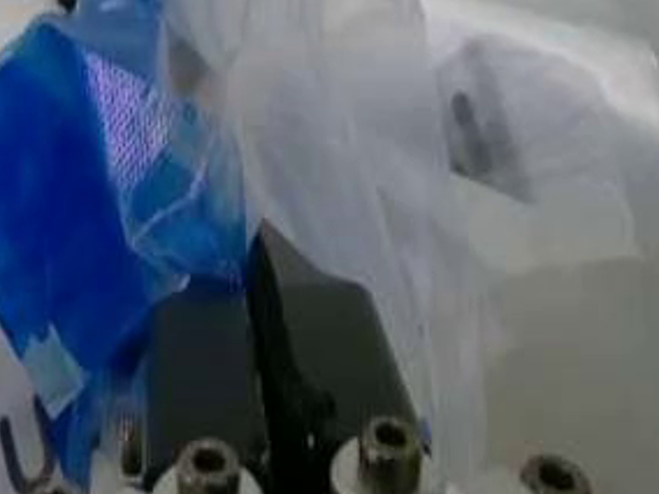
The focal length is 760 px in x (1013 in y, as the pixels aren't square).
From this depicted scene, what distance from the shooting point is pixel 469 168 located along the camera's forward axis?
26.3 cm

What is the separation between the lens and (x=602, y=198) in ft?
0.837

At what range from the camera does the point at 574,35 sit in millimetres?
257

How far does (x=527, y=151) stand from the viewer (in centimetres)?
26.0

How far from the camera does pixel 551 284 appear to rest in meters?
0.273

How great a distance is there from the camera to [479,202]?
263mm

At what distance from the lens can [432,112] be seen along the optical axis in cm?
26.3

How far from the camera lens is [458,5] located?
0.868ft
